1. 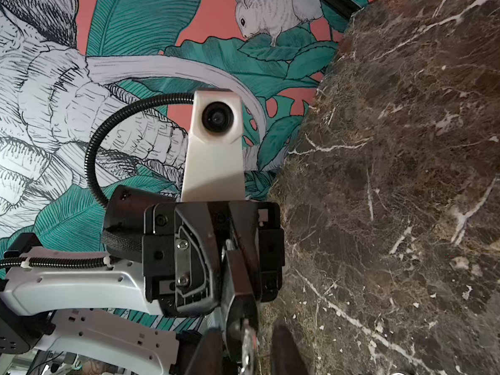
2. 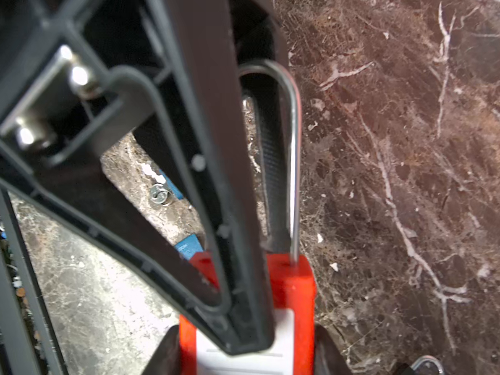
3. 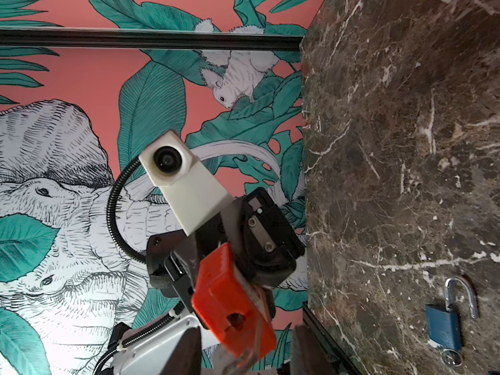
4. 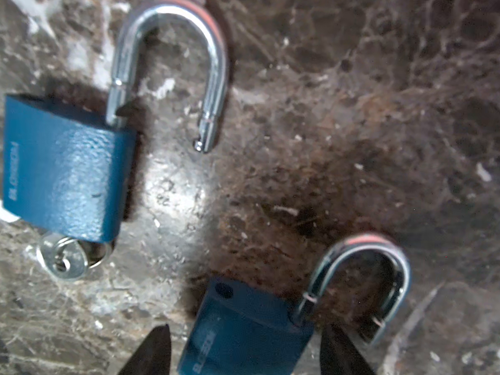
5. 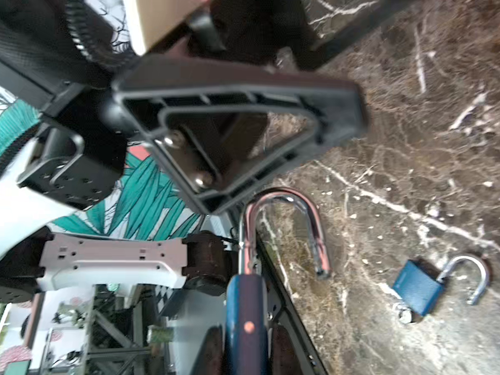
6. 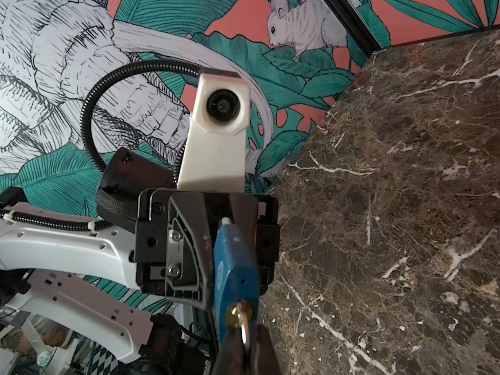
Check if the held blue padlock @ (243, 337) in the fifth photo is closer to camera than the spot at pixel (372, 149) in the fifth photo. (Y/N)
Y

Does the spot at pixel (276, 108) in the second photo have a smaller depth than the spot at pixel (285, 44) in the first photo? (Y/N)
Y

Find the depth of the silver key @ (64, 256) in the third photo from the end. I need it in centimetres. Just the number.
9.6

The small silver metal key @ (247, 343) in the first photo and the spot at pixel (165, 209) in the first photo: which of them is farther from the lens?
spot at pixel (165, 209) in the first photo

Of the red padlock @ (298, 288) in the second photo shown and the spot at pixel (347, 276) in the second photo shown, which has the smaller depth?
red padlock @ (298, 288) in the second photo shown

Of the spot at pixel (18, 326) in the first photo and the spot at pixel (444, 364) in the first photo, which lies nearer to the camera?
spot at pixel (444, 364) in the first photo

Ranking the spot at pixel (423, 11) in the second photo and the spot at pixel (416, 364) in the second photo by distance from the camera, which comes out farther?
spot at pixel (423, 11) in the second photo

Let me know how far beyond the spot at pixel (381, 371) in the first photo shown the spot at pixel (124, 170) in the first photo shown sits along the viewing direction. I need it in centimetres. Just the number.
38.5

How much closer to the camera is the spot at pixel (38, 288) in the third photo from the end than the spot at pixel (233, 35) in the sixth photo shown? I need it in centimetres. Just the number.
56.4

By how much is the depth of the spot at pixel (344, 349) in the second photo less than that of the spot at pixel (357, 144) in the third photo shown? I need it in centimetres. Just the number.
24.3

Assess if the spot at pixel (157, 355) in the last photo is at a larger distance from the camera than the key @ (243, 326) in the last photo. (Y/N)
Y

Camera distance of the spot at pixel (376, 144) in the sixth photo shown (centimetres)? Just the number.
52.5

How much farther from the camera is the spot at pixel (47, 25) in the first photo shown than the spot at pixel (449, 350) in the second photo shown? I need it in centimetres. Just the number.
31.4

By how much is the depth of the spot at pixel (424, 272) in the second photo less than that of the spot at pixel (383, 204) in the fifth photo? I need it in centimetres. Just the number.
5.9

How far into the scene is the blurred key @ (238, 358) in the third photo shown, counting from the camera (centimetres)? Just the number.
12.3

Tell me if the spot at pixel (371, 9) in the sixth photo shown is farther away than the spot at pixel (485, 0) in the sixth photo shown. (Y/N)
Y

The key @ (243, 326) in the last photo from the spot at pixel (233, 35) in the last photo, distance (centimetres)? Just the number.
70.4

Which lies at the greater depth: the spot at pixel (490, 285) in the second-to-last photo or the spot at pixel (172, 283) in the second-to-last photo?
spot at pixel (172, 283) in the second-to-last photo

